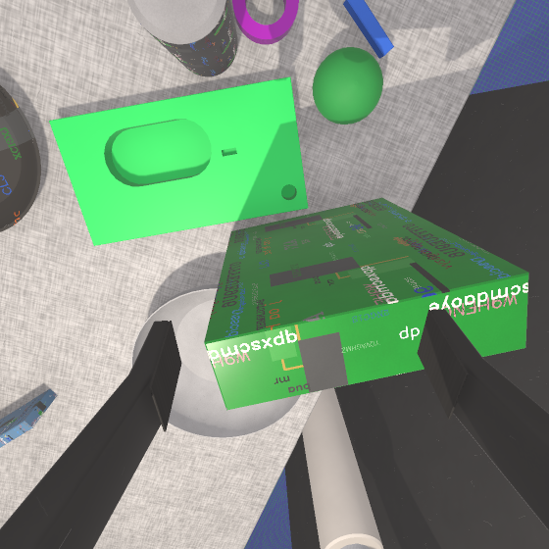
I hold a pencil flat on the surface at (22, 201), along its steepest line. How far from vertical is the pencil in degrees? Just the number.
58
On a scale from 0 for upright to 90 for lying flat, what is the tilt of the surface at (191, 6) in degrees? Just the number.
90
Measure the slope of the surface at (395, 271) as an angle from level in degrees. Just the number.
90
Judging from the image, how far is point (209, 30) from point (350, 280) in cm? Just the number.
15.4
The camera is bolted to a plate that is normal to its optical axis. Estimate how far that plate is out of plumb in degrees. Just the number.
69
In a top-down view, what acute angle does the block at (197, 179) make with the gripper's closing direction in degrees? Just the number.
8
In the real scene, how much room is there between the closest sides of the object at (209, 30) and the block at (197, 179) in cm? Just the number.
1.2
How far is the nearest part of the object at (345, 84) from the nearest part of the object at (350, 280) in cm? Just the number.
7.4
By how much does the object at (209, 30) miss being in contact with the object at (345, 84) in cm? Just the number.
6.7
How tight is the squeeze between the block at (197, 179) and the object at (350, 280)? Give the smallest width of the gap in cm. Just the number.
1.0
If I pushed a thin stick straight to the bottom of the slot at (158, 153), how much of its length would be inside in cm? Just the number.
1.8
